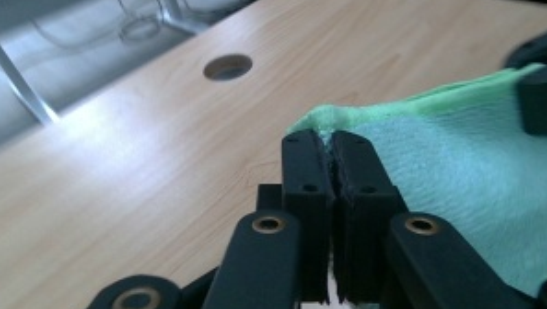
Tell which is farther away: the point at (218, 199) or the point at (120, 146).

The farther one is the point at (120, 146).

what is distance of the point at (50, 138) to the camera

Somewhere near 36.0 centimetres.

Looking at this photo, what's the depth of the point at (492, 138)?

Approximately 11.9 centimetres.

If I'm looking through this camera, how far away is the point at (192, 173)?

It's roughly 29.8 centimetres from the lens.

